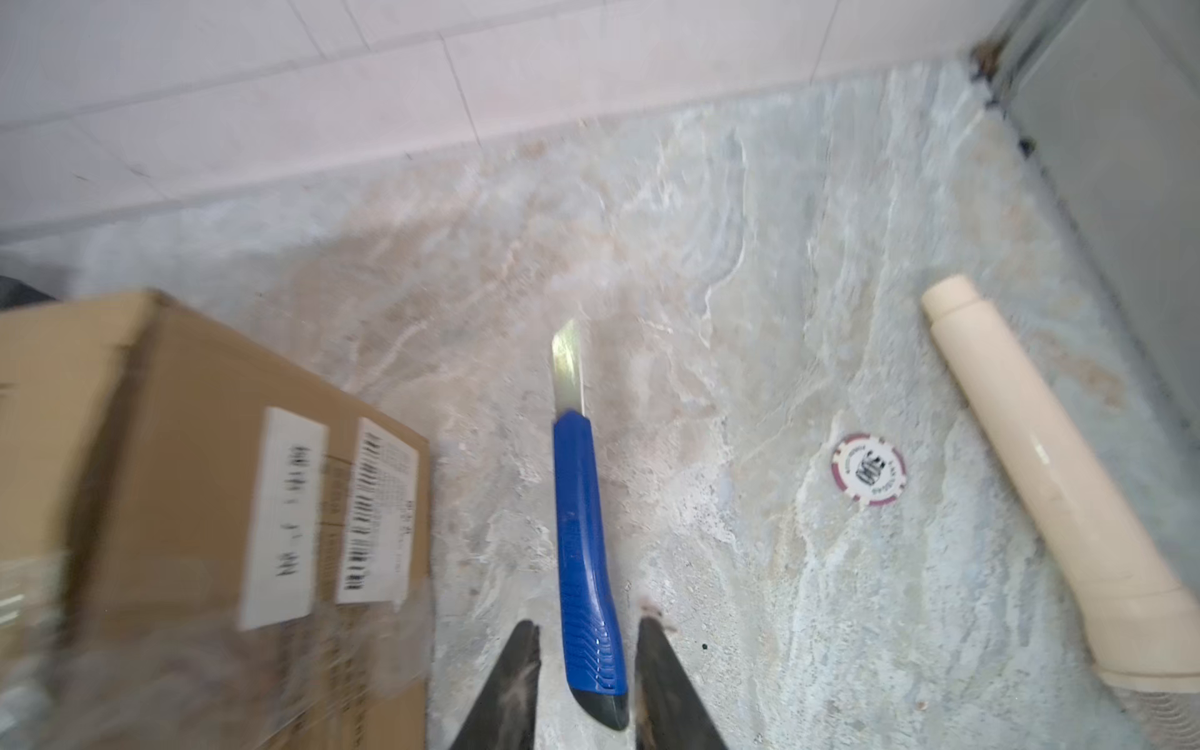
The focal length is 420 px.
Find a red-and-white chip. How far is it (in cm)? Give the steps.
Location: (869, 469)
Edge pixels: (834, 479), (902, 458)
Span in pixels = sqrt((902 - 834)**2 + (479 - 458)**2) = 71 px
True span ~ 4.2 cm
Distance from the camera = focal length * true span / span in pixels = 420 * 4.2 / 71 = 24.8 cm
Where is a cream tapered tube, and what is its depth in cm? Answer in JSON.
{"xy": [1039, 486], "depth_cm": 22.0}
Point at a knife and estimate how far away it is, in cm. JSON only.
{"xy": [585, 552], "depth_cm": 20.4}
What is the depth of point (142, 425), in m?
0.113
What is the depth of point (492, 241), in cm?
34.9
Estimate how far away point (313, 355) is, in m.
0.336
